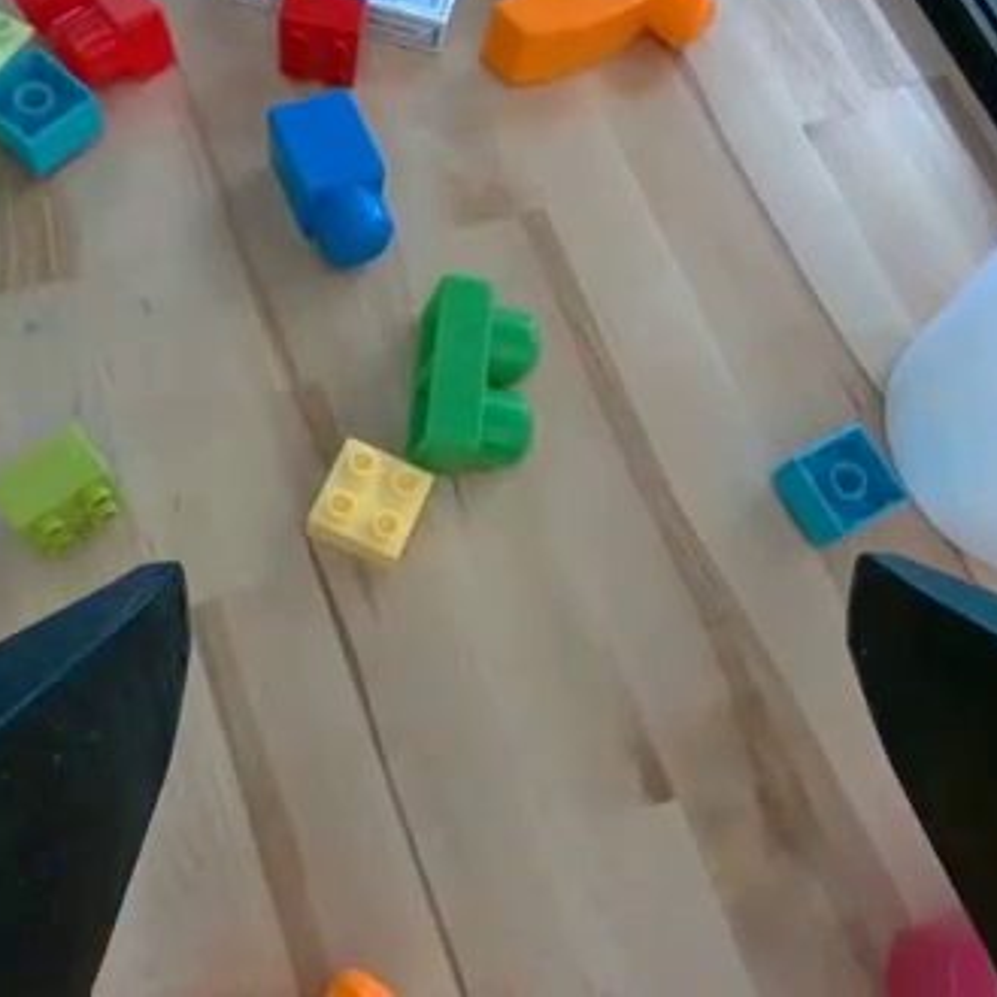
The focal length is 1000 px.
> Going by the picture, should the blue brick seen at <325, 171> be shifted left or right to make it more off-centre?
left
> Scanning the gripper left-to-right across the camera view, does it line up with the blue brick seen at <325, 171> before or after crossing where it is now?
before
